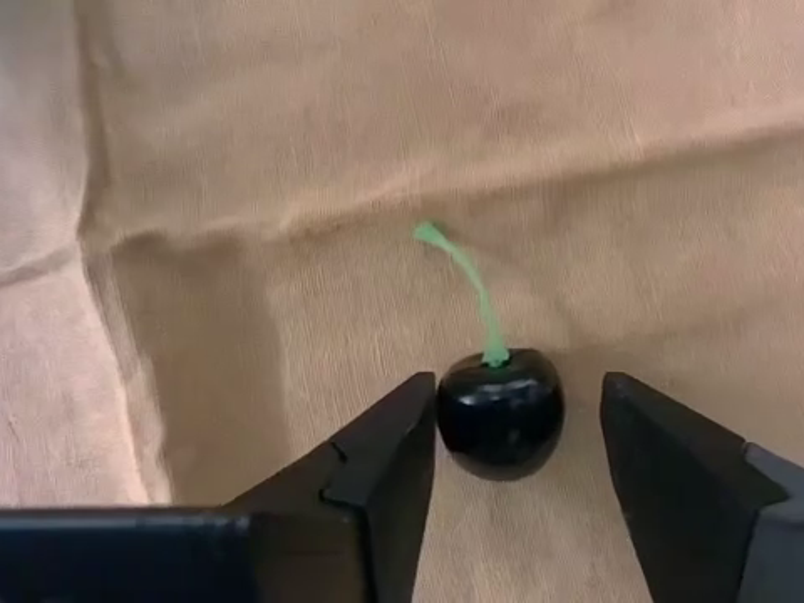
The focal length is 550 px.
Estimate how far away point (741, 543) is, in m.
0.061
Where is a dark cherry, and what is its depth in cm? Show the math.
Position in the image: (501, 412)
Edges: (495, 367), (509, 468)
Apparent span = sqrt((509 - 495)**2 + (468 - 367)**2) = 102 px
Real span ~ 1.9 cm
Distance from the camera = focal length * real span / apparent span = 550 * 1.9 / 102 = 10.2 cm
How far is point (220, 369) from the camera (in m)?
0.112
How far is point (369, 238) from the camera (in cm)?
11.4
